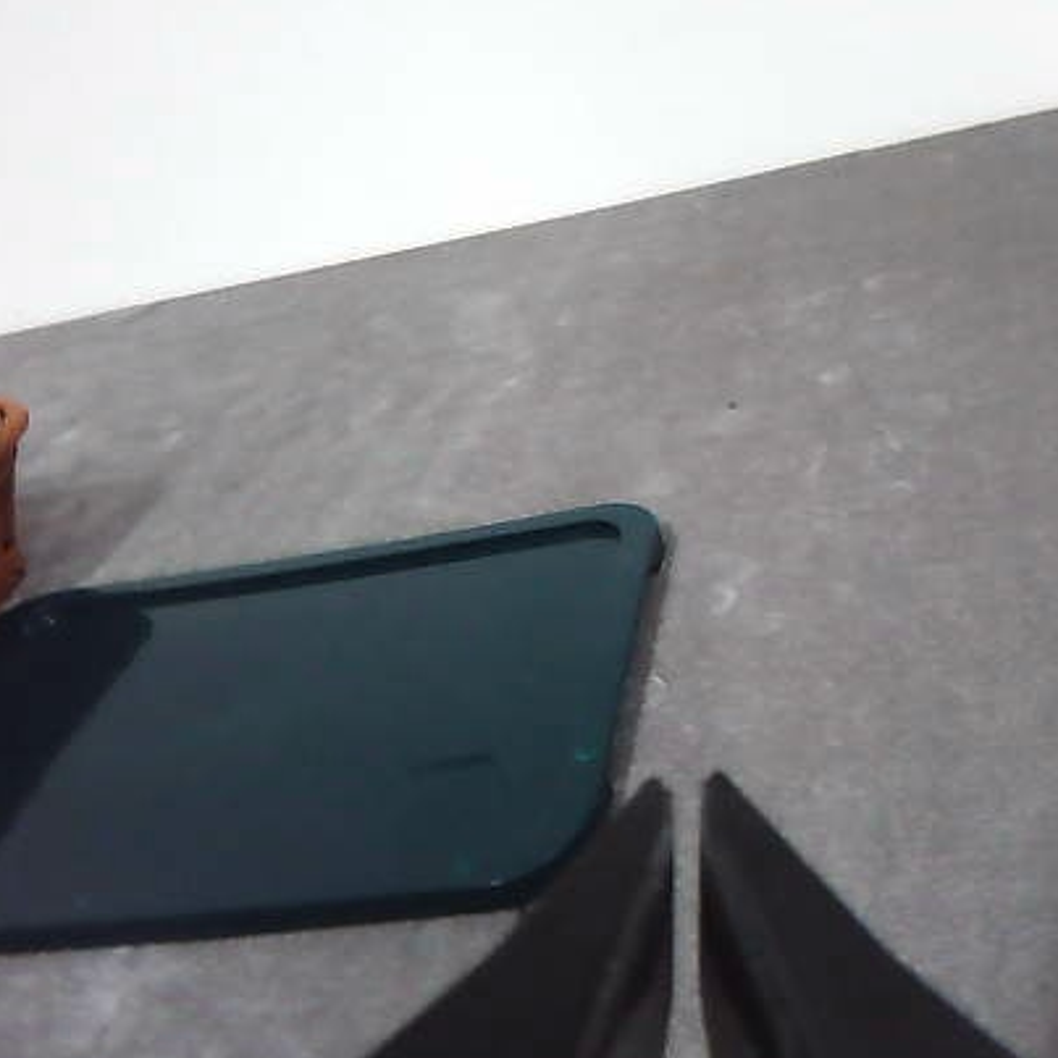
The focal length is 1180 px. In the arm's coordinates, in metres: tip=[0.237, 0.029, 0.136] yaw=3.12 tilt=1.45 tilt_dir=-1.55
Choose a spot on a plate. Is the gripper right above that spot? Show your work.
Plate: at (295, 746)
Spot straight below the gripper: below the image
Gap right in the image ≈ -0.149 m
Gap up in the image ≈ 0.178 m
Image right, in the arm's axes = (cos(yaw), sin(yaw)) = (cos(3.12), sin(3.12)) = (-1.000, 0.022)
Image up, in the arm's axes = (-sin(yaw), cos(yaw)) = (-0.022, -1.000)
Move = gap right · image right + gap up · image up = -0.149 · (-1.000, 0.022) + 0.178 · (-0.022, -1.000) = (0.145, -0.181) m
Target = tip + move = (0.237, 0.029) + (0.145, -0.181) = (0.382, -0.152) m
Length of the move = √(0.145² + (-0.181)²) = 0.232 m
Lined up (within 0.02 m)? 0.232 ≥ 0.02, so no
